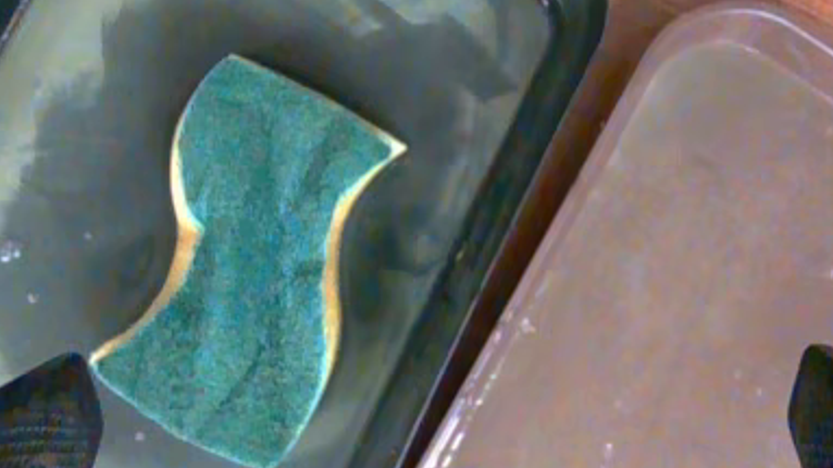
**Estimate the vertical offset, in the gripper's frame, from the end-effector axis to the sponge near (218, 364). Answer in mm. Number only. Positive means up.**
-85

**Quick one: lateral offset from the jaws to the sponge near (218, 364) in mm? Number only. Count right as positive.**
-71

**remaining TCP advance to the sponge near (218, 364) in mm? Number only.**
93

